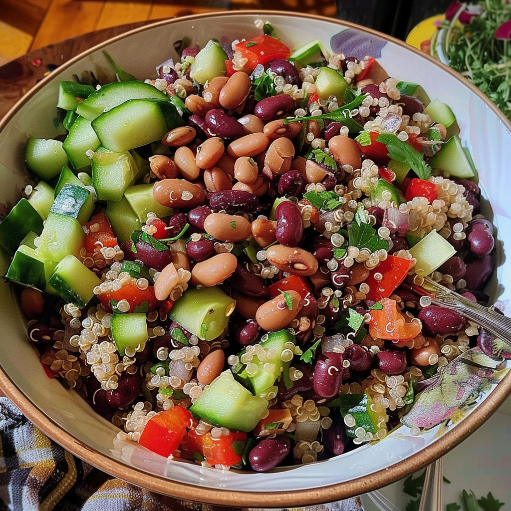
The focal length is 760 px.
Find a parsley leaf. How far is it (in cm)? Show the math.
Pixel: (405, 154)
Opposite edges: (379, 134), (430, 174)
Apparent span = √((430 - 379)² + (174 - 134)²) = 65 px
Actual span ≈ 2.2 cm
Depth = focal length × actual span / apparent span = 760 × 2.2 / 65 = 25.7 cm
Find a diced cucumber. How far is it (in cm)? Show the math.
Pixel: (135, 124)
Opposite edges: (96, 133), (177, 113)
Apparent span = √((177 - 96)² + (133 - 113)²) = 83 px
Actual span ≈ 2.8 cm
Depth = focal length × actual span / apparent span = 760 × 2.8 / 83 = 25.6 cm
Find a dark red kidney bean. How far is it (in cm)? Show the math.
Pixel: (147, 254)
Opposite edges: (121, 246), (171, 262)
Apparent span = √((171 - 121)² + (262 - 246)²) = 52 px
Actual span ≈ 1.7 cm
Depth = focal length × actual span / apparent span = 760 × 1.7 / 52 = 24.8 cm
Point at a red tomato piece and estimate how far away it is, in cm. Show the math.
Pixel: (262, 50)
Opposite edges: (235, 50), (289, 49)
Apparent span = √((289 - 235)² + (50 - 49)²) = 54 px
Actual span ≈ 2.0 cm
Depth = focal length × actual span / apparent span = 760 × 2.0 / 54 = 28.1 cm
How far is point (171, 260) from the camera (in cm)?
23.9
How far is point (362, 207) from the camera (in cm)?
24.8
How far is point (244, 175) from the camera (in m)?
0.244
